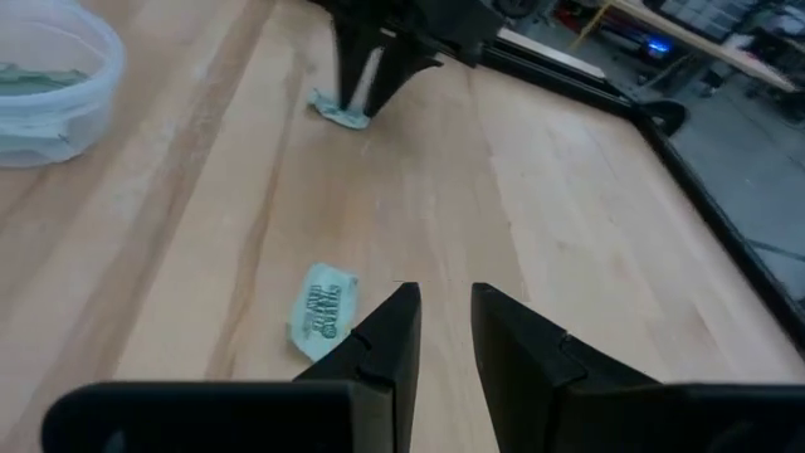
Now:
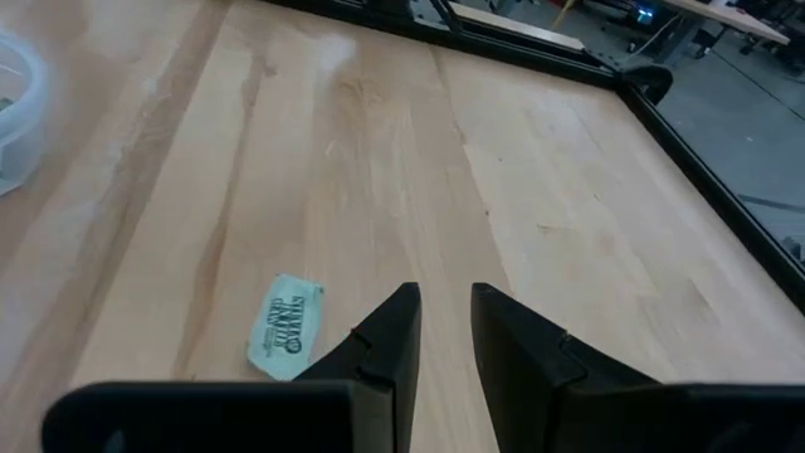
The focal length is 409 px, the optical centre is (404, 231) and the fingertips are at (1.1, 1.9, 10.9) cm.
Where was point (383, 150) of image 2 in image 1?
[415, 154]
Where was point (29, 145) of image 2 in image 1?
[96, 116]
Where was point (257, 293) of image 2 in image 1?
[297, 279]
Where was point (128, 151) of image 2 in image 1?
[182, 131]
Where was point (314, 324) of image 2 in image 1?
[349, 312]
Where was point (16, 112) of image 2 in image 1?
[97, 87]
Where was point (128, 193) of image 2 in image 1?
[182, 170]
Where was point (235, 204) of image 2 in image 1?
[277, 192]
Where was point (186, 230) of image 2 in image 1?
[233, 212]
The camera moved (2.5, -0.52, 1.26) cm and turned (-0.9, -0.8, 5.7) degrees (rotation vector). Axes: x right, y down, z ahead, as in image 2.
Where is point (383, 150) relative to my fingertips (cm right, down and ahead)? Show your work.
Same point in image 1: (415, 154)
Lens distortion: small
Without the rotation = (415, 154) rotated by (0.9, 0.8, -5.7) degrees = (413, 146)
Parallax in x = 413 - 383 = 30 px
Pixels from centre = 413 - 404 = 9 px
Depth = (focal length * move right - pixels from centre * move ahead) / parallax = (409 * 2.5 - 9 * 1.26) / 30 = (1022.5 - 11.34) / 30 = 1011.16 / 30 = 33.7 cm
Right of the camera = (x - centre x) * depth / focal length = (383 - 404) * 33.7 / 409 = -1.7 cm
Down from the camera = (y - centre y) * depth / focal length = (150 - 231) * 33.7 / 409 = -6.7 cm
From the fingertips = (right, down, depth) - fingertips = (-1.7, -6.7, 33.7) - (1.1, 1.9, 10.9) = (-2.8, -8.6, 22.8) cm
Would the fingertips close on that exact spot? no
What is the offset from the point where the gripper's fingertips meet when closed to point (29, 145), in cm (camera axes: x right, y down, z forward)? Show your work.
Same point in image 1: (96, 116)
Lens distortion: small
Without the rotation = (96, 116) rotated by (0.9, 0.8, -5.7) degrees = (94, 141)
Parallax in x = 94 - 29 = 65 px
Pixels from centre = 94 - 404 = -310 px
Depth = (focal length * move right - pixels from centre * move ahead) / parallax = (409 * 2.5 - (-310) * 1.26) / 65 = (1022.5 - (-390.6)) / 65 = 1413.1 / 65 = 21.7 cm
Right of the camera: about -20.2 cm
Down from the camera: about -4.6 cm
From the fingertips = (right, down, depth) - fingertips = (-20.2, -4.6, 21.7) - (1.1, 1.9, 10.9) = (-21.3, -6.5, 10.8) cm
Would the fingertips close on that exact spot? no
